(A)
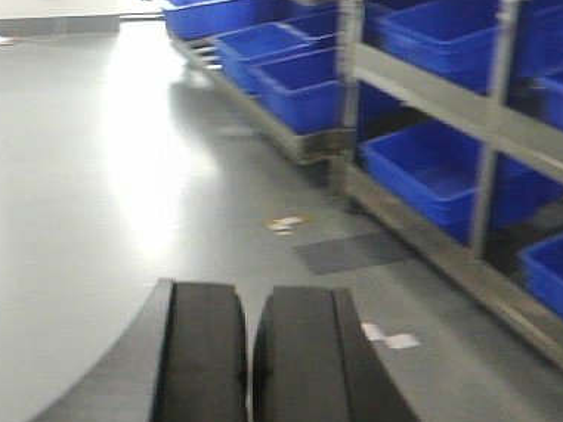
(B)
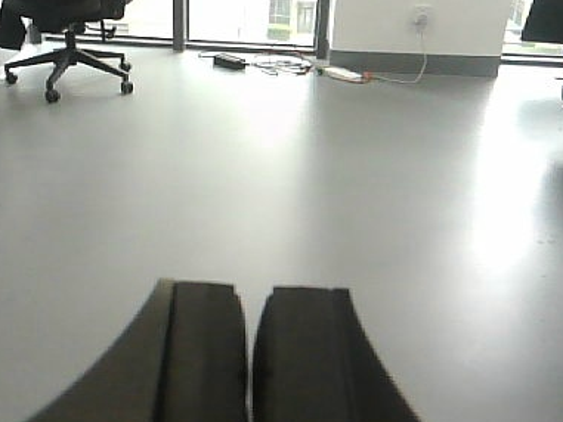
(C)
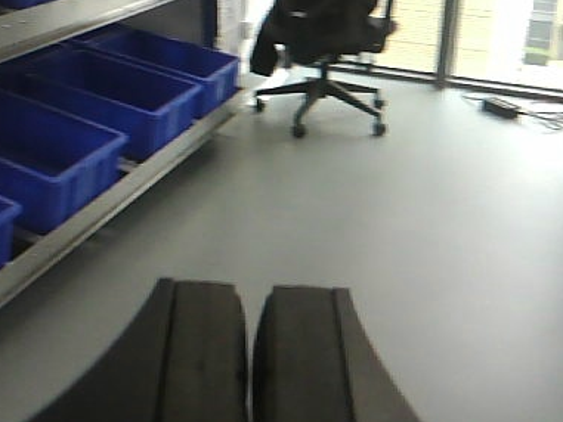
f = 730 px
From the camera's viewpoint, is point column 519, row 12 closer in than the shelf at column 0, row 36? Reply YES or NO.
NO.

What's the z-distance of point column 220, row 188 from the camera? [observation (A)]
About 2.38 m.

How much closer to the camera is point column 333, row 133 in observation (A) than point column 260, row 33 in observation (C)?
0.49 m.

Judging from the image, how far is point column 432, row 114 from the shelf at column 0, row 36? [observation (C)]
About 2.04 m.

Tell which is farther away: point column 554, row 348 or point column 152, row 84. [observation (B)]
Point column 152, row 84.

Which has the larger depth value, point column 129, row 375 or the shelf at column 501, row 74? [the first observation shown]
The shelf at column 501, row 74.

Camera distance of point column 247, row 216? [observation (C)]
About 2.24 m.

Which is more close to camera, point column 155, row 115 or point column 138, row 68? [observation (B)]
Point column 155, row 115.

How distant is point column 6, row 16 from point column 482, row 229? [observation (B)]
About 2.06 m.

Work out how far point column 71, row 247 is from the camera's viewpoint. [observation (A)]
About 2.01 m.

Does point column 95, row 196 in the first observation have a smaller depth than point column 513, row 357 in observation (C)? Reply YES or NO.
NO.

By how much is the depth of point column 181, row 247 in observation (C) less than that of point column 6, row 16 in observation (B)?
0.89 m.

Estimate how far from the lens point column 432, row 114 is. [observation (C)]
About 3.07 m.

